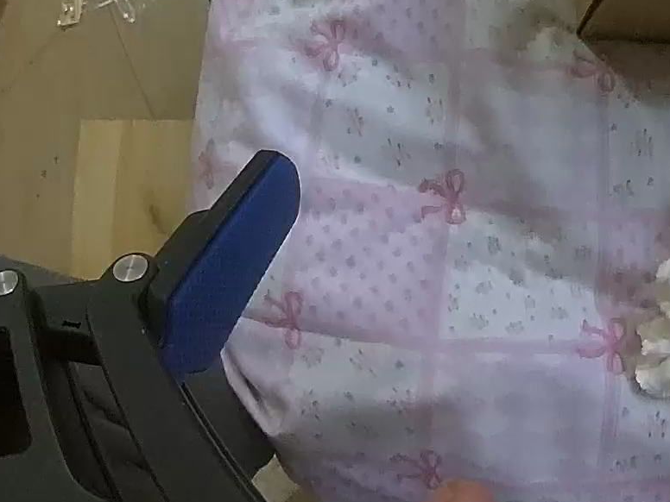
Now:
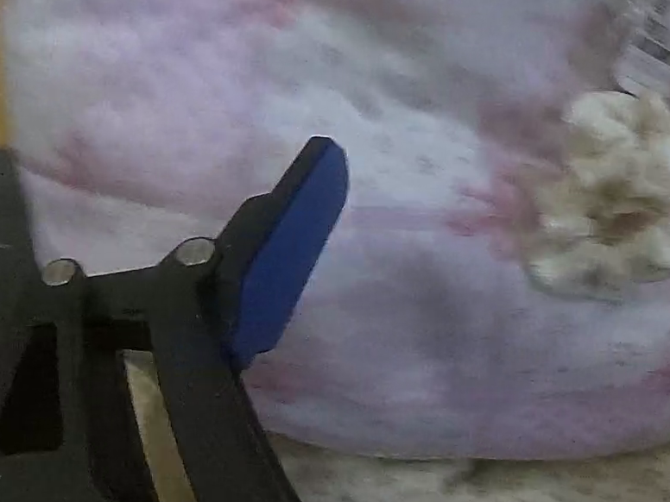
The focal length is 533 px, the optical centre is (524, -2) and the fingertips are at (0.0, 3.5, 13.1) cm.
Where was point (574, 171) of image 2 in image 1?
[663, 310]
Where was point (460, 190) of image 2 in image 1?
[584, 328]
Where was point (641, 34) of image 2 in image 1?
out of view
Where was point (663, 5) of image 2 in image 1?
out of view
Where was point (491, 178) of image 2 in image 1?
[605, 320]
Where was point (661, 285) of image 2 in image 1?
out of view
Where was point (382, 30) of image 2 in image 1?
[527, 225]
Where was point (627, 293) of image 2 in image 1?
out of view
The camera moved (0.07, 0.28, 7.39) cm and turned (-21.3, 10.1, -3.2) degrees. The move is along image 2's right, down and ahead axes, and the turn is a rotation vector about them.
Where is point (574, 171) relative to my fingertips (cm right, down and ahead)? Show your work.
Match in image 1: (663, 310)
Lens distortion: too large to triangulate
Depth by eye: about 13.2 cm
Right of the camera: about 1.3 cm
Down from the camera: about 4.5 cm
From the fingertips = (right, down, depth) - fingertips = (1.3, 4.5, 13.2) - (0.0, 3.5, 13.1) = (1.3, 1.0, 0.1) cm
Between the fingers? yes
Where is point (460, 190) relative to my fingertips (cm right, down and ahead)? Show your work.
Match in image 1: (584, 328)
Lens distortion: too large to triangulate
Depth by eye: about 13.8 cm
Right of the camera: about -1.7 cm
Down from the camera: about 5.2 cm
From the fingertips = (right, down, depth) - fingertips = (-1.7, 5.2, 13.8) - (0.0, 3.5, 13.1) = (-1.7, 1.7, 0.7) cm
Between the fingers? no
